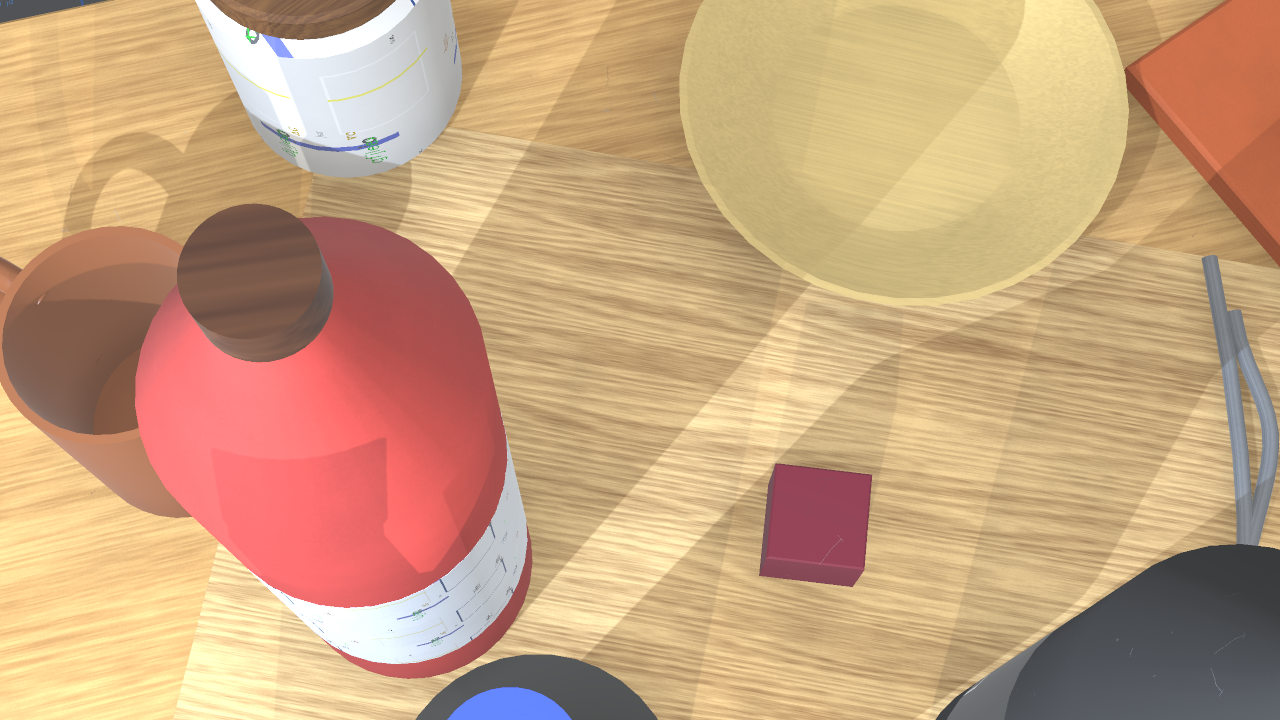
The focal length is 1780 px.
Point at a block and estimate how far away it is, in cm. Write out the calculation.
Position in the image: (816, 525)
Edges: (810, 581), (823, 469)
Size in pixels = √((823 − 810)² + (581 − 469)²) = 113 px
Actual size ≈ 4.2 cm
Depth = focal length × actual size / size in pixels = 1780 × 4.2 / 113 = 66.2 cm
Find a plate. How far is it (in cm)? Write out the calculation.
Position in the image: (905, 136)
Edges: (689, 153), (1123, 153)
Size in pixels = 1123 − 689 = 434 px
Actual size ≈ 16.9 cm
Depth = focal length × actual size / size in pixels = 1780 × 16.9 / 434 = 69.3 cm
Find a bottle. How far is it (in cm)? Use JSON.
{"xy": [340, 434], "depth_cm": 40.5}
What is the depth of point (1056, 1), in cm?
71.7
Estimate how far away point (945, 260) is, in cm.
69.0
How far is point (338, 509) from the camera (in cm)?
42.0
